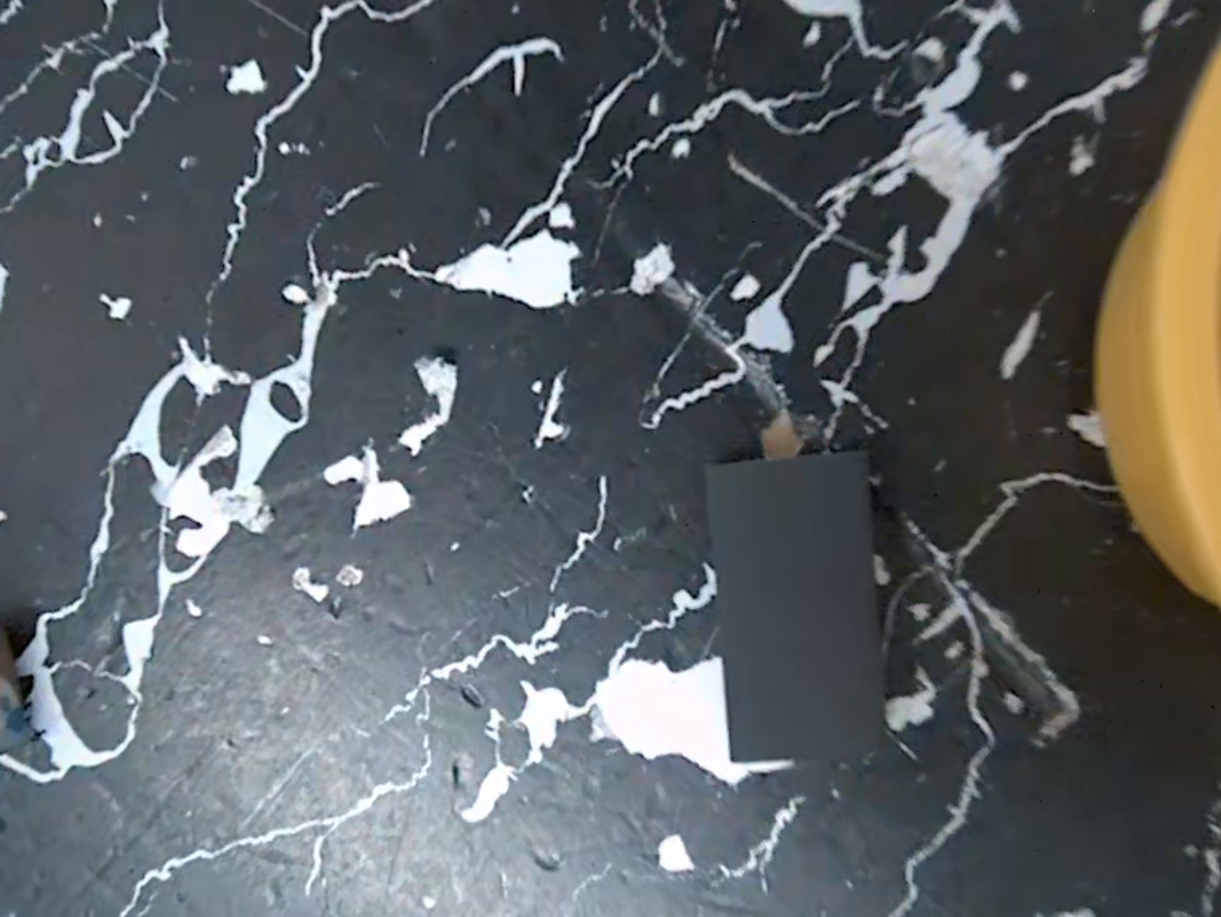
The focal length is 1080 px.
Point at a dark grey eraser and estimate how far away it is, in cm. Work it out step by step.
Position in the image: (792, 508)
Edge pixels: (718, 614), (874, 602)
Apparent size = √((874 − 718)² + (614 − 602)²) = 156 px
Real size ≈ 2.4 cm
Depth = focal length × real size / apparent size = 1080 × 2.4 / 156 = 16.6 cm
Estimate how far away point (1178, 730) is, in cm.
16.9
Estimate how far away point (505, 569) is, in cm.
17.9
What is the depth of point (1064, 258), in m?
0.17
